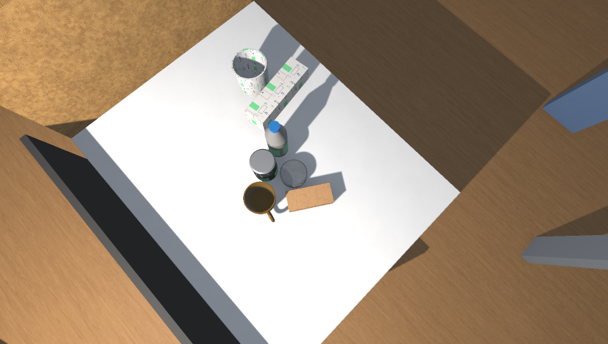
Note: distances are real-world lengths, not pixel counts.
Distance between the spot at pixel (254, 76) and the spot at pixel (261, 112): 18 cm
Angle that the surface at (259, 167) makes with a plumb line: 90 deg
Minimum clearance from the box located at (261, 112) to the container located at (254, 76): 1 cm
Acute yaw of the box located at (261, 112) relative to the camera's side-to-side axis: 54 deg
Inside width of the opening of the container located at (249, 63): 10 cm
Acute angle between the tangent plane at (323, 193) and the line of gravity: 90 deg
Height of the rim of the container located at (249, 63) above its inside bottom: 12 cm
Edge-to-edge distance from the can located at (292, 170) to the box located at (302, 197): 1 cm
